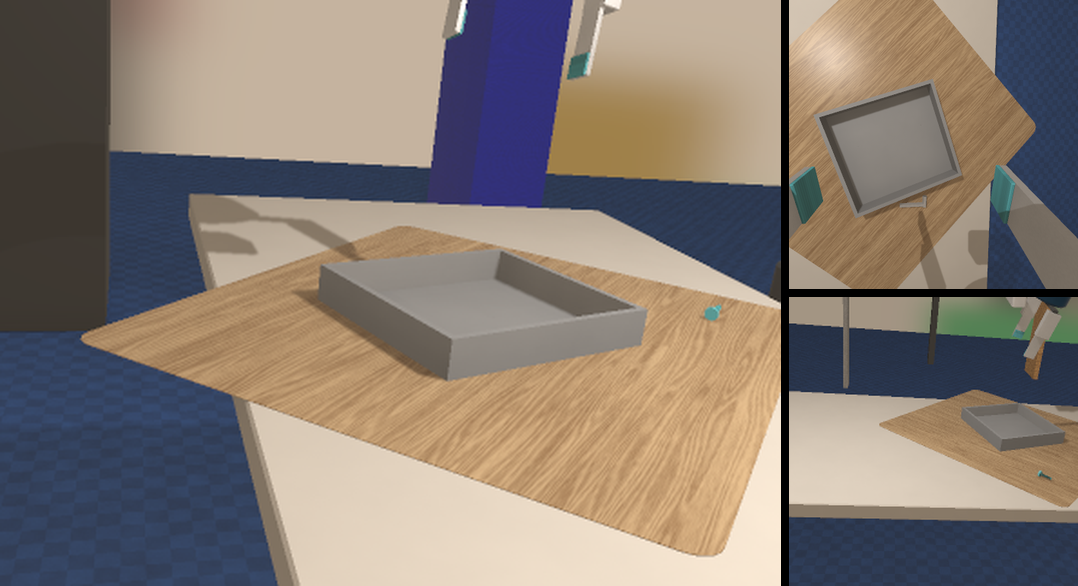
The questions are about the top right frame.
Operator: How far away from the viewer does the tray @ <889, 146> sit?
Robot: 28.9 cm
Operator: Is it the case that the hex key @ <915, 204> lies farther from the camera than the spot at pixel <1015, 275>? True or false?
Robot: False
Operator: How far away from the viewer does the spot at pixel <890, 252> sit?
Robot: 32.0 cm
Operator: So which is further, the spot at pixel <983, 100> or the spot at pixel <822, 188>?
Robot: The spot at pixel <983, 100>
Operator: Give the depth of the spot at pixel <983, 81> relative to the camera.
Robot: 32.5 cm
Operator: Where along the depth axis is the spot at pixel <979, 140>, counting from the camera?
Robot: 33.9 cm
